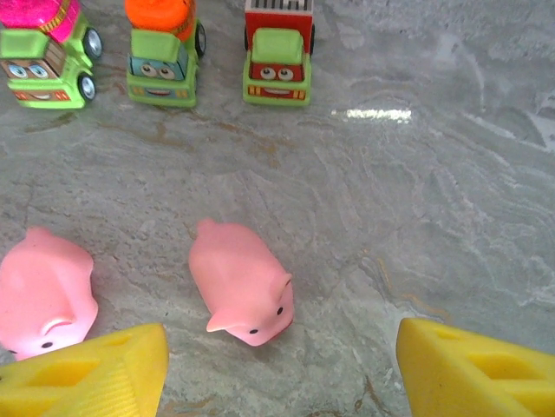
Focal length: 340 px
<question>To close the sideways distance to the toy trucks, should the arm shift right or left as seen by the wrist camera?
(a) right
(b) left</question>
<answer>b</answer>
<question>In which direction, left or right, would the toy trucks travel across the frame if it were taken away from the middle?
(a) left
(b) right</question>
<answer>a</answer>
